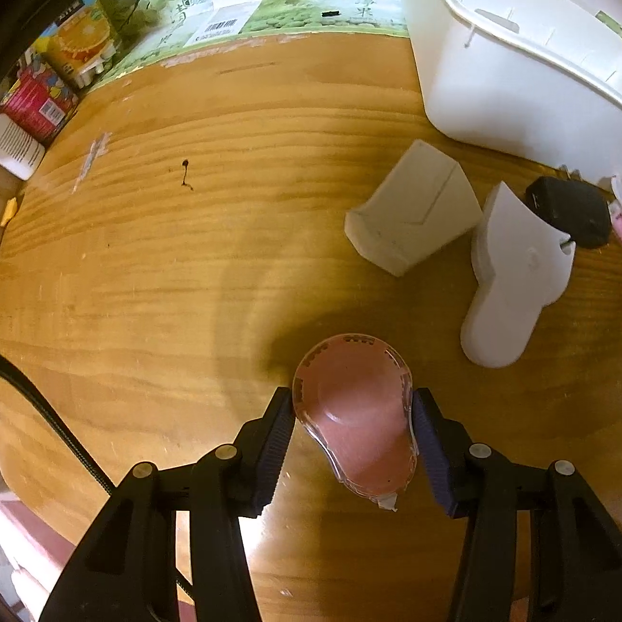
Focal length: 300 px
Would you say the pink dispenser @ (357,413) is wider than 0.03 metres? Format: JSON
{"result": true}

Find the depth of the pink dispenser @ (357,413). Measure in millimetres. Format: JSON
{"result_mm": 105}

